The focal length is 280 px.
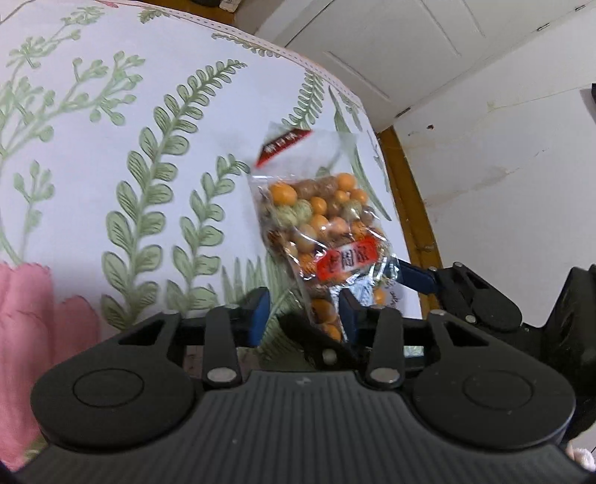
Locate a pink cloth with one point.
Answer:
(22,335)

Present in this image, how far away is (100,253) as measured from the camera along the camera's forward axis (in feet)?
0.36

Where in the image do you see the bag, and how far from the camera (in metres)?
[317,212], 0.182 metres

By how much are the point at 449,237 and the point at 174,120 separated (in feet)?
4.52

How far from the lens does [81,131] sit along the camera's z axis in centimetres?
11.8

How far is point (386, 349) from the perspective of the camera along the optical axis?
71 millimetres

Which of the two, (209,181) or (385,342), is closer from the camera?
(385,342)

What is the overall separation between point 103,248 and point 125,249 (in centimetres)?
1.2

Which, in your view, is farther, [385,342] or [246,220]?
[246,220]

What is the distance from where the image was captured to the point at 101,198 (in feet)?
0.39

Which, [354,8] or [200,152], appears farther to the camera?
[354,8]

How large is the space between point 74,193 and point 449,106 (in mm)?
1625

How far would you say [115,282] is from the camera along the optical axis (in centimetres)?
11.2

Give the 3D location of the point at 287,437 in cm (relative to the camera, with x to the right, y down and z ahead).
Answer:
(-0.3, 4.1, 4.3)

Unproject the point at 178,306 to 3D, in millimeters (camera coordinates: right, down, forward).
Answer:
(-63, 39, 130)

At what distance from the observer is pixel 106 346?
0.203 feet

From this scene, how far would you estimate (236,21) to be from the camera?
3.518ft

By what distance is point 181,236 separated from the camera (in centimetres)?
14.4

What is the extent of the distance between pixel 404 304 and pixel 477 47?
145.1cm
